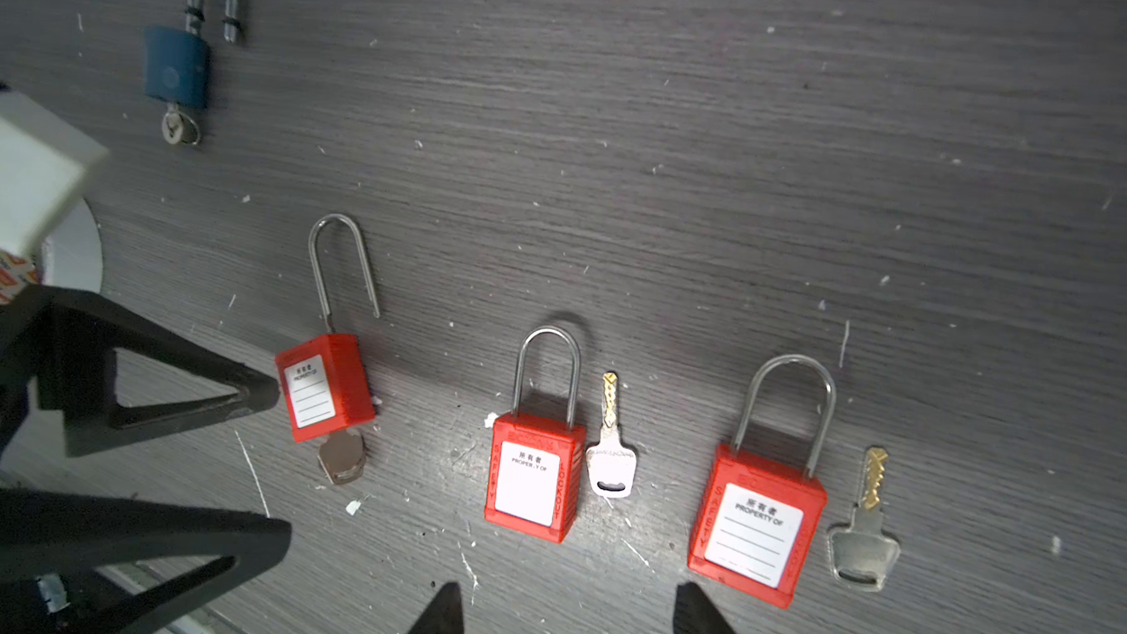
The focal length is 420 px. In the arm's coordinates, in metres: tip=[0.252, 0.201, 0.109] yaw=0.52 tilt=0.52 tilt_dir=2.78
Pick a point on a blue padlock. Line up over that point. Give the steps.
Blue padlock: at (175, 70)
Spot straight below the gripper: (646, 467)
Gap right in the image: about -0.256 m
Gap up in the image: about 0.194 m
Image right, in the arm's axes = (cos(yaw), sin(yaw)) = (cos(0.52), sin(0.52)) = (0.868, 0.497)
Image up, in the arm's axes = (-sin(yaw), cos(yaw)) = (-0.497, 0.868)
Move = gap right * image right + gap up * image up = -0.256 * (0.868, 0.497) + 0.194 * (-0.497, 0.868) = (-0.319, 0.041) m
Target = tip + move = (0.252, 0.201) + (-0.319, 0.041) = (-0.067, 0.242) m
Length of the move = sqrt((-0.319)^2 + 0.041^2) = 0.322 m
Already lined up (within 0.02 m)? 0.322 >= 0.02, so no
